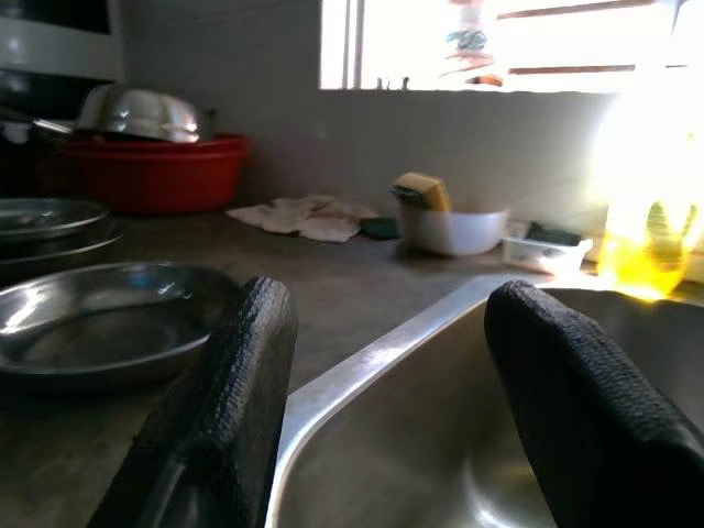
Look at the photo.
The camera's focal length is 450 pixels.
1. From where this photo was taken, how far away is the spot at pixel (263, 395) in cm? No need to be exact.
7 cm
2. From where this photo was taken, how far away is the spot at pixel (112, 316) in cm? No need to be exact.
33 cm
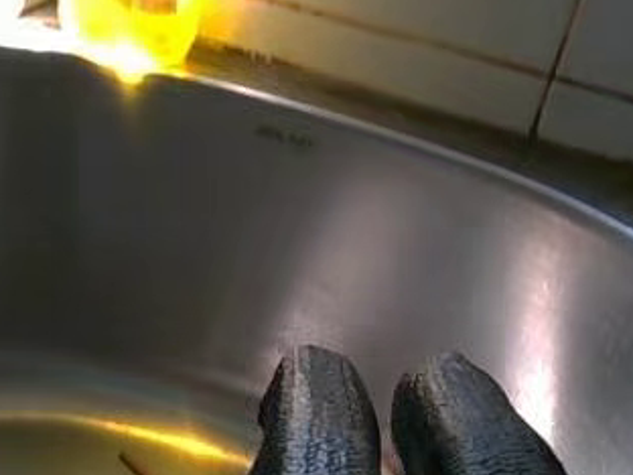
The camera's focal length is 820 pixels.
3. From where this photo was taken, how far away is the spot at pixel (110, 463) in cm? No need to be exact.
45 cm
4. From where this photo was taken, how far away is the spot at pixel (615, 382) in cm? No need to be exact.
35 cm
